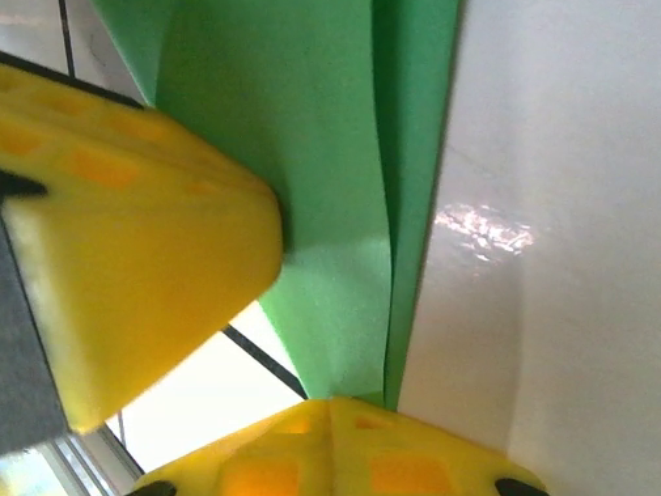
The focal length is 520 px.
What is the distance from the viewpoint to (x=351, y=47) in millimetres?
63

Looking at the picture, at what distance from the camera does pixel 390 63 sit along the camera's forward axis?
0.061 m

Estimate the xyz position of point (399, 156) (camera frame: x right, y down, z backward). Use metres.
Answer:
(0.009, -0.011, -0.065)

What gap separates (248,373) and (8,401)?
5.5 centimetres

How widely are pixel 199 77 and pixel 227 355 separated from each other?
6.2 centimetres

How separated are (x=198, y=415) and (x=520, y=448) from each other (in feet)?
0.314

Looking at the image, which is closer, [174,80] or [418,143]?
[418,143]

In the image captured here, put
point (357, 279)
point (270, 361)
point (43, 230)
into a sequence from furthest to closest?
point (270, 361)
point (357, 279)
point (43, 230)

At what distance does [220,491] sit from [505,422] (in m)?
0.038

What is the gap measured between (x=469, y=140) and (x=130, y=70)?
75 mm

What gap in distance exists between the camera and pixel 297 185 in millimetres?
79

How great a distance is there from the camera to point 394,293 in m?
0.074

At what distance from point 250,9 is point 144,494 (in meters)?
0.065

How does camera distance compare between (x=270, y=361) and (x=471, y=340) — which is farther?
(x=270, y=361)

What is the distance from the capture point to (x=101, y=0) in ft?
0.329

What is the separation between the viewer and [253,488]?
0.069 m

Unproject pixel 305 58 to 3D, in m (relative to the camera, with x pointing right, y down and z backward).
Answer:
(-0.003, -0.026, -0.069)

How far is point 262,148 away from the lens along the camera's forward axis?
0.268 feet

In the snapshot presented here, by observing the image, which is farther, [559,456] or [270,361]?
[270,361]

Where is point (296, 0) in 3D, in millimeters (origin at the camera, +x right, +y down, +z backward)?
(-4, -32, -66)

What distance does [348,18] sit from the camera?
0.202ft

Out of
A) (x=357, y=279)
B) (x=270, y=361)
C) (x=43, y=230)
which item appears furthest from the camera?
(x=270, y=361)

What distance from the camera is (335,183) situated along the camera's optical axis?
0.073 meters
